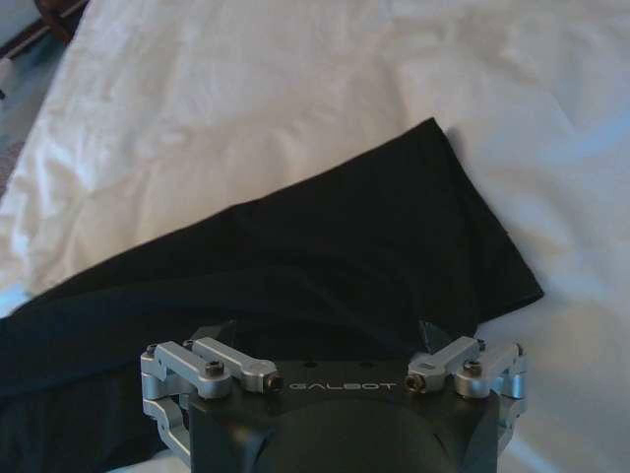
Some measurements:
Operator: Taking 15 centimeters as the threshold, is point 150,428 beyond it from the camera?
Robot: Yes.
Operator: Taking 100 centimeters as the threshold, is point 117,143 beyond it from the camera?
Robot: No.
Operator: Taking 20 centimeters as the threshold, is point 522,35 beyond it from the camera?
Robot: Yes.
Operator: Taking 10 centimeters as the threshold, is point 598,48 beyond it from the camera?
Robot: Yes.
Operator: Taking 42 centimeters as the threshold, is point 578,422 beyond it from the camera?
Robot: No.
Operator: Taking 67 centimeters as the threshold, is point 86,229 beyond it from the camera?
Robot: No.
